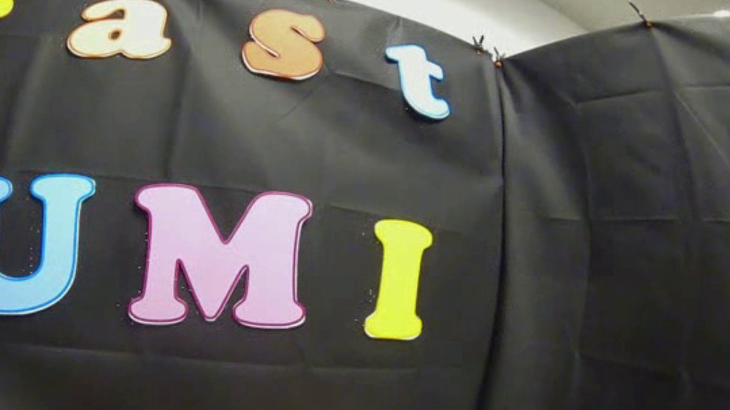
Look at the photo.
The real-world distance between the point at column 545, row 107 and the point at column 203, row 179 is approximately 40.4 in.
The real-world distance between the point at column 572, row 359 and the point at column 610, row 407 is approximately 7.1 in.
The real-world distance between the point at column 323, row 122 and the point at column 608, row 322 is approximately 34.2 in.
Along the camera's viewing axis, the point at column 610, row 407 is 34.1 in out.
